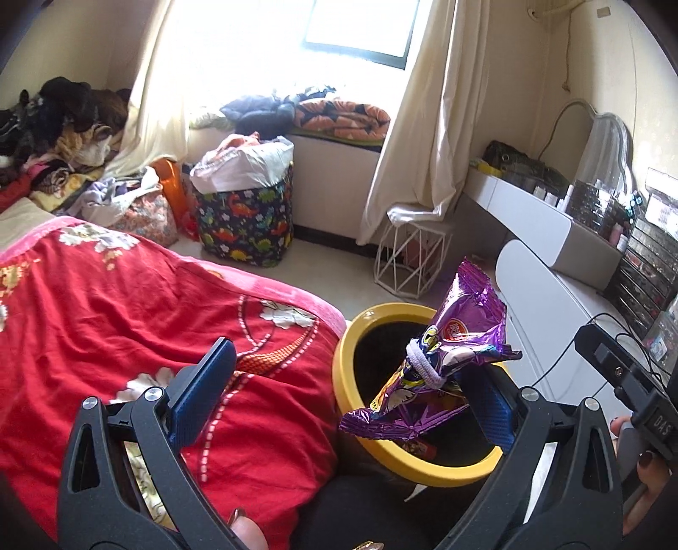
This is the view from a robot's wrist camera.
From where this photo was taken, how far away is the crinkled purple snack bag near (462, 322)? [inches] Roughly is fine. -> 4 in
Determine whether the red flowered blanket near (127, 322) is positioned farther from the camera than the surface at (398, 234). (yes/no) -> no
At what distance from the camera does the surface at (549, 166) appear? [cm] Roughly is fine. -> 100 cm
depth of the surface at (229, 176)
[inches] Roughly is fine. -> 40 in
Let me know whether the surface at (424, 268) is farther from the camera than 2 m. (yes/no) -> no
